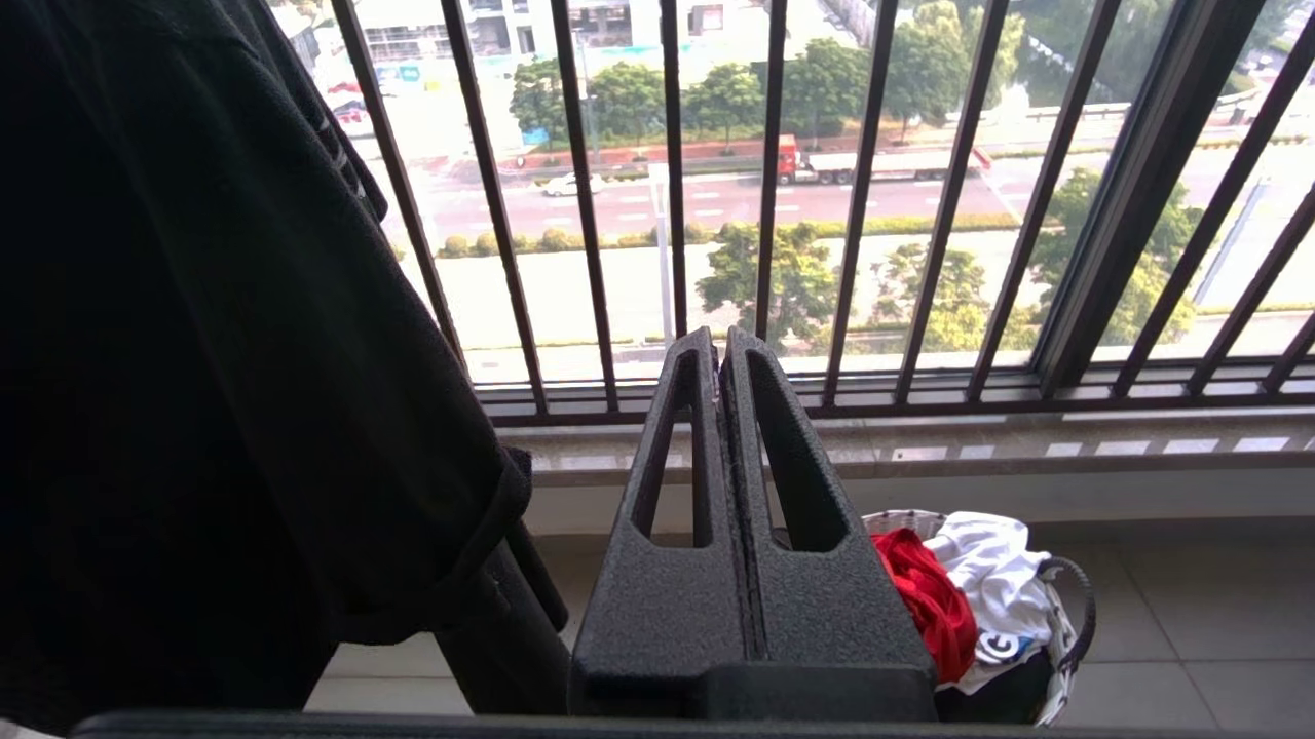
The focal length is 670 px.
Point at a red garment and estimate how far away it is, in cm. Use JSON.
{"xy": [925, 595], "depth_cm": 78.6}
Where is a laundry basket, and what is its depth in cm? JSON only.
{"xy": [894, 518], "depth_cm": 97.1}
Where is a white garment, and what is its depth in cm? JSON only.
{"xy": [991, 558], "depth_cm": 88.9}
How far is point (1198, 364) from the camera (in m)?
1.114
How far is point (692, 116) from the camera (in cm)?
84.8
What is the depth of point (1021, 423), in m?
1.161
